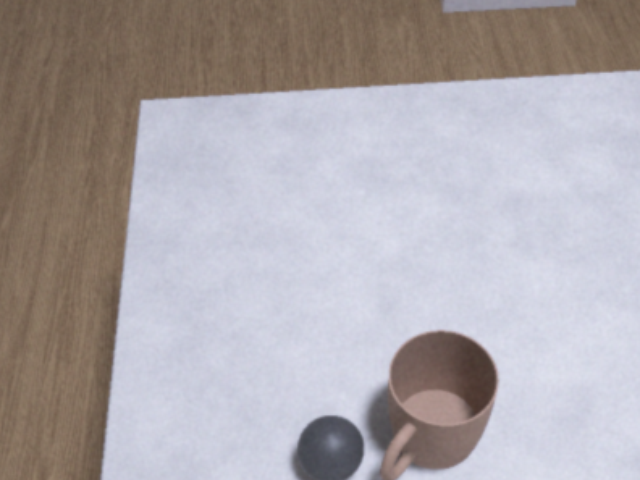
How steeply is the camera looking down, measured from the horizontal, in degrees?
50°
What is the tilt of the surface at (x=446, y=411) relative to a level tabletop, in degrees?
0°
